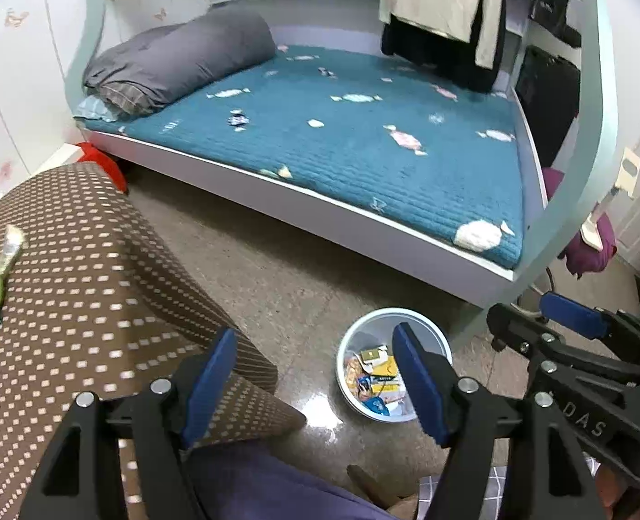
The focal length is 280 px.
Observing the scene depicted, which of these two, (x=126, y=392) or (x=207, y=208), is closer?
(x=126, y=392)

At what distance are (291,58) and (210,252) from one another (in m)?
1.095

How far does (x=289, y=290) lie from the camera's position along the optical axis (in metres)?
0.924

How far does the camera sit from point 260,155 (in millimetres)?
649

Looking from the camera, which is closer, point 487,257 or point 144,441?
point 144,441

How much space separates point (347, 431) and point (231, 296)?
56.5 cm

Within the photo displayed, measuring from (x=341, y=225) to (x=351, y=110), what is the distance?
430mm

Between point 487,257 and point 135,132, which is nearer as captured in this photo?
point 487,257

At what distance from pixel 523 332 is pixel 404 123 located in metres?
0.795

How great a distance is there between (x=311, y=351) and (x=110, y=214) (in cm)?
72.7

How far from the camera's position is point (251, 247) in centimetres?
102.2

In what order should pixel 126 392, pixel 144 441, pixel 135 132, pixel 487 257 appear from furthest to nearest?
pixel 135 132
pixel 487 257
pixel 126 392
pixel 144 441

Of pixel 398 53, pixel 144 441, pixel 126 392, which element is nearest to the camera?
pixel 144 441

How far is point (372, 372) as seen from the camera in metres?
0.716

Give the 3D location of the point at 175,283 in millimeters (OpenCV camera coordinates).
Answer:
(-134, 23, 237)

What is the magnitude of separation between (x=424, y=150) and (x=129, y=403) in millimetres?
755

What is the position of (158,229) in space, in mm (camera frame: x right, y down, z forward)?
(-705, -134, 1081)

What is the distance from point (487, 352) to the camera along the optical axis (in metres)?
0.784

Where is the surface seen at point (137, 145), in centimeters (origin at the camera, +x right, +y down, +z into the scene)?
(-66.6, -42.2, 81.2)

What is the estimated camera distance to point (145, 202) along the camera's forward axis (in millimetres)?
1180

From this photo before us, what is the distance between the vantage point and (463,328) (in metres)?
0.686

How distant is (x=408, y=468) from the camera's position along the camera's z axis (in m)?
0.597

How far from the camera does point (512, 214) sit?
0.512m
